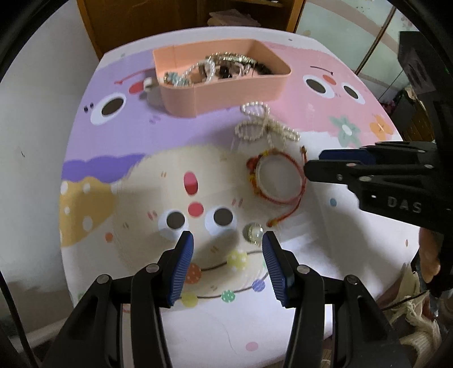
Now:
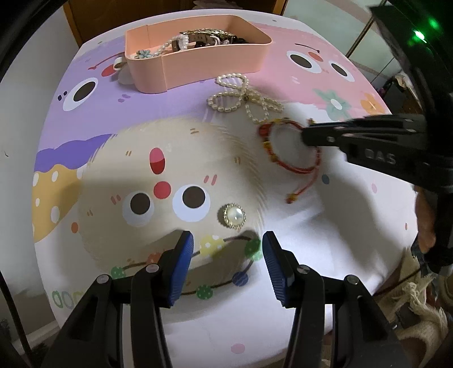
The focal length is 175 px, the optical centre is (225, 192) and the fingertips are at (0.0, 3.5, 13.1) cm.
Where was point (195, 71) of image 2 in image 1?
[223, 100]
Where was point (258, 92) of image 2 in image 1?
[279, 122]
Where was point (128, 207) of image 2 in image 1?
[164, 223]
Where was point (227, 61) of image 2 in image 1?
[251, 91]
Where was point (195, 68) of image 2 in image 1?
[223, 97]
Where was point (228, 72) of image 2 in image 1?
[251, 100]
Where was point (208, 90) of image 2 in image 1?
[233, 118]
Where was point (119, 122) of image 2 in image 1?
[152, 143]
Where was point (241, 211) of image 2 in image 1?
[262, 230]
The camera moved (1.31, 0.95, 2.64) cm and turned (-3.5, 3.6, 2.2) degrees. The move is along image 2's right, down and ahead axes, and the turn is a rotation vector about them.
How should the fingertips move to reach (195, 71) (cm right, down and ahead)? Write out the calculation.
Same point in image 1: (223, 100)
Lens distortion: too large to triangulate
Depth ≈ 15.1 cm
Right of the camera ≈ -3.2 cm
Down from the camera ≈ -12.8 cm
From the fingertips = (right, down, depth) - fingertips = (-3.2, -12.8, 15.1) - (0.0, 3.5, 13.1) = (-3.2, -16.3, 2.0) cm
Would the fingertips close on that exact spot? no
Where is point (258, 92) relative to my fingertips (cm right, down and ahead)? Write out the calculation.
Same point in image 1: (279, 122)
Lens distortion: too large to triangulate
Depth ≈ 17.2 cm
Right of the camera ≈ 3.8 cm
Down from the camera ≈ -11.3 cm
From the fingertips = (right, down, depth) - fingertips = (3.8, -11.3, 17.2) - (0.0, 3.5, 13.1) = (3.8, -14.8, 4.1) cm
Would the fingertips close on that exact spot? no
